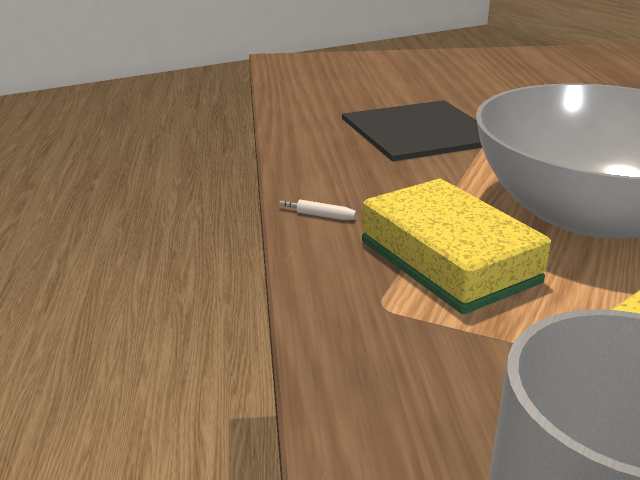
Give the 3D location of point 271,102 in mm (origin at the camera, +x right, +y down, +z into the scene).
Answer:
(-45, -127, 679)

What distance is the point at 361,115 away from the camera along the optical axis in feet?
2.078

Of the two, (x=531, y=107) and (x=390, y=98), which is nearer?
(x=531, y=107)

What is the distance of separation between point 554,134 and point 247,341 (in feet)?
3.594

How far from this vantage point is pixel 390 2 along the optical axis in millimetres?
3651

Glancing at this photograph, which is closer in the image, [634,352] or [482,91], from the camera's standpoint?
[634,352]

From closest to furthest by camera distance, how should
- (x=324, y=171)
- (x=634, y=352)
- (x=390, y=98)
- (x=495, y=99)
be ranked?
(x=634, y=352) < (x=495, y=99) < (x=324, y=171) < (x=390, y=98)

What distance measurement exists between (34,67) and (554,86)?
2828 millimetres

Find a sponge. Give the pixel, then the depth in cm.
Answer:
(455, 244), 38.9 cm

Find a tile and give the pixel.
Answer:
(416, 129)

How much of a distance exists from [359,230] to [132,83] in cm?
281.9

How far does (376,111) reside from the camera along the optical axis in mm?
642

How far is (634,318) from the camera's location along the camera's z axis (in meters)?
0.221

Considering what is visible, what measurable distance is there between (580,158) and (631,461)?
0.322m

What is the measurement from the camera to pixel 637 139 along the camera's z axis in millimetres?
517

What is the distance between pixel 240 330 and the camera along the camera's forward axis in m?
1.569

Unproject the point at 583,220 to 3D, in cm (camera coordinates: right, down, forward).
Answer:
(15.1, -1.1, 42.1)

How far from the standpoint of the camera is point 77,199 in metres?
2.121

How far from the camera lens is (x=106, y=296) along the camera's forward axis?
66.25 inches
